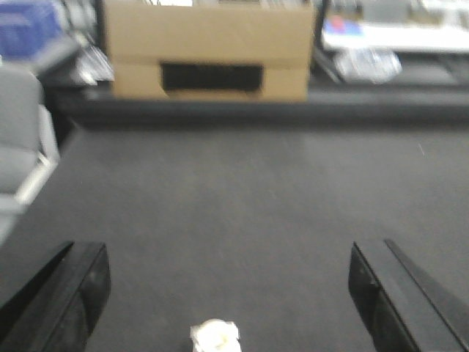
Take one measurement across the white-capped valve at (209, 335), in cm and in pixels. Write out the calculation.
True size ~ 5.0 cm
Endpoints: (190, 335), (239, 335)
Size in pixels = 239 - 190 = 49 px
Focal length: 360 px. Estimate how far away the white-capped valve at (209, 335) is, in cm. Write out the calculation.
Depth = focal length * true size / size in pixels = 360 * 5.0 / 49 = 36.7 cm
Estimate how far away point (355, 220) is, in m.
0.628
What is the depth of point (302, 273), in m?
0.517
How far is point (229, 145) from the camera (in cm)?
84.3
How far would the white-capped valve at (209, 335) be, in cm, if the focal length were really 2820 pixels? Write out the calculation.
Depth = focal length * true size / size in pixels = 2820 * 5.0 / 49 = 287.8 cm
